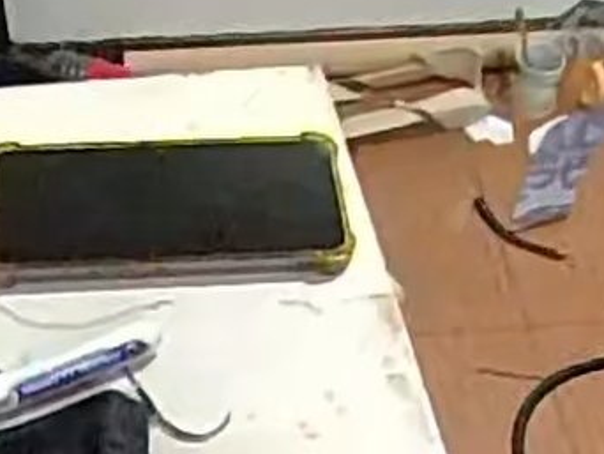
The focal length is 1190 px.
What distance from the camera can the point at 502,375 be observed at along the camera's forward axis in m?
1.630

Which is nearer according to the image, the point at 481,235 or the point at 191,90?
the point at 191,90

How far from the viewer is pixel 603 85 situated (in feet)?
6.567

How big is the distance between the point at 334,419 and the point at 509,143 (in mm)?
1476

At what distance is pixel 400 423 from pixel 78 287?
149 mm

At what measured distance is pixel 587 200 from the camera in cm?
178.9

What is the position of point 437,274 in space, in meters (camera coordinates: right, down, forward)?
(0.190, 0.068, 1.706)

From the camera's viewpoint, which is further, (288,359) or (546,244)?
(546,244)

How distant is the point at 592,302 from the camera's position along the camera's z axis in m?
1.710

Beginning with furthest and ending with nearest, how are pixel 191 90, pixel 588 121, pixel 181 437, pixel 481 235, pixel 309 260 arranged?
pixel 588 121, pixel 481 235, pixel 191 90, pixel 309 260, pixel 181 437

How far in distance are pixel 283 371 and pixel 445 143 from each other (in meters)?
1.414

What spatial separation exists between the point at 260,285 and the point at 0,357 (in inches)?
4.58

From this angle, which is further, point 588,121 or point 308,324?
point 588,121

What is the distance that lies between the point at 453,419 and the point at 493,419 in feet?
0.188

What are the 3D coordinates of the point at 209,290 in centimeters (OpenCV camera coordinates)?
(-4.1, 2.8, 52.1)

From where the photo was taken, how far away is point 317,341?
50.7 cm

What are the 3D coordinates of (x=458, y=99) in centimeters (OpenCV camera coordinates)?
(24.5, -20.1, 190.6)

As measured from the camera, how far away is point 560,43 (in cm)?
200.3

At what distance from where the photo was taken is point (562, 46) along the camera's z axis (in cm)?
200.1

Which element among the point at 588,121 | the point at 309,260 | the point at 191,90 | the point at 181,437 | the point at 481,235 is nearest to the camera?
the point at 181,437

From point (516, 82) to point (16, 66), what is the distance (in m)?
0.804

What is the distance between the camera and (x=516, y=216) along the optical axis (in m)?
1.806

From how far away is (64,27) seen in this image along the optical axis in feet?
7.336
